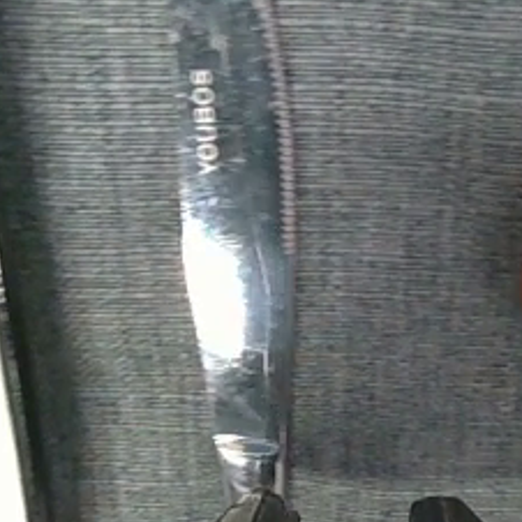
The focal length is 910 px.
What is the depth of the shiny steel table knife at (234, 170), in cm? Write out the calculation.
True span: about 1.6 cm
Edges: (180, 175), (289, 166)
Span in pixels = sqrt((289 - 180)^2 + (175 - 166)^2) = 109 px
Distance from the camera = focal length * true span / span in pixels = 910 * 1.6 / 109 = 13.4 cm
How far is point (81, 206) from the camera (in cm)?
13.5
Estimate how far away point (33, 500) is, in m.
0.146
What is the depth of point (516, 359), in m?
0.147
